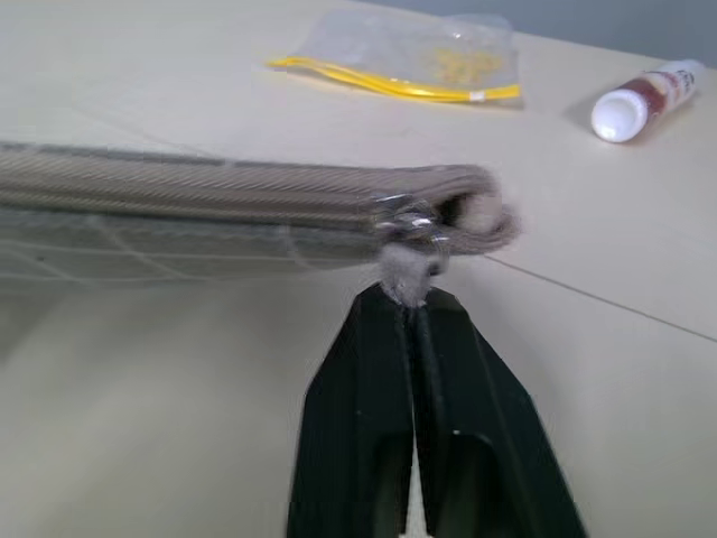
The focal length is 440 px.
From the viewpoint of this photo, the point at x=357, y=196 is 7 centimeters away.
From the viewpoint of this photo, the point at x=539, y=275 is 23 centimeters away.
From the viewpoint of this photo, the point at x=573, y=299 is 22 centimeters away.
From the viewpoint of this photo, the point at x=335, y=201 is 7 centimeters away.
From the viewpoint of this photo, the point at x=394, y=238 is 8 centimeters away.
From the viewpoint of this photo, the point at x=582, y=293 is 23 centimeters away.
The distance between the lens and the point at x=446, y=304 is 8 centimeters.
